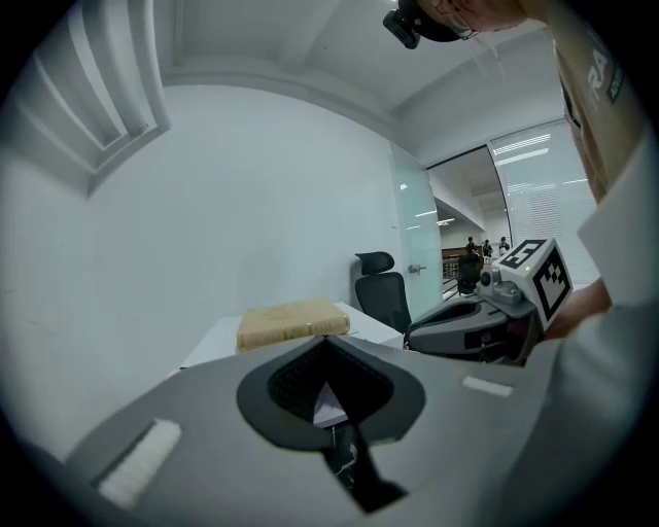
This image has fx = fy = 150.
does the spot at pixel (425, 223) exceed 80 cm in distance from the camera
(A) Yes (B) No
A
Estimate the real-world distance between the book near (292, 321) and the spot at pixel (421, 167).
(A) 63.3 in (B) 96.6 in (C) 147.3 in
B
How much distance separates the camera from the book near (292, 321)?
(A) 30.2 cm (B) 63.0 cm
A
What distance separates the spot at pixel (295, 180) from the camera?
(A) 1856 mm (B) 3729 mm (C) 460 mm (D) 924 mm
D
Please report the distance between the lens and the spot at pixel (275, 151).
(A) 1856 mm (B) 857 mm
B
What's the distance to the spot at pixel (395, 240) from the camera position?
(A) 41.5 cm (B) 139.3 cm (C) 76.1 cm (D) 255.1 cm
B
